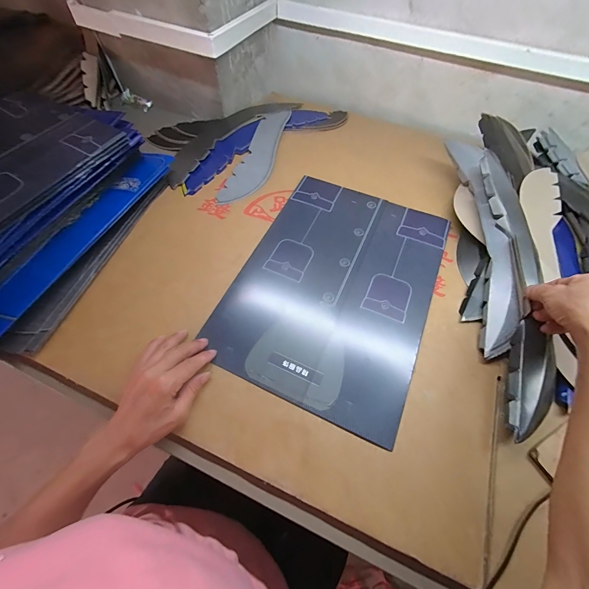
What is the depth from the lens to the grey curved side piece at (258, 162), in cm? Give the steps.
Edges: (285, 109), (229, 203)
Physical size parallel to the image plane: about 22.6 cm
Size in the image = sqrt((285 - 229)^2 + (203 - 109)^2) = 109 px
Focal length: about 290 px
Distance from the camera = focal length * physical size / size in the image = 290 * 22.6 / 109 = 60.1 cm
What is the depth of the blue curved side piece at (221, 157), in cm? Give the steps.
Edges: (182, 185), (259, 122)
Physical size parallel to the image plane: about 20.4 cm
Size in the image = sqrt((259 - 182)^2 + (185 - 122)^2) = 99 px
Distance from the camera = focal length * physical size / size in the image = 290 * 20.4 / 99 = 59.8 cm
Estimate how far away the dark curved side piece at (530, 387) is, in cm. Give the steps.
Edges: (531, 317), (520, 443)
Physical size parallel to the image plane: about 15.3 cm
Size in the image = sqrt((531 - 520)^2 + (443 - 317)^2) = 126 px
Distance from the camera = focal length * physical size / size in the image = 290 * 15.3 / 126 = 35.2 cm
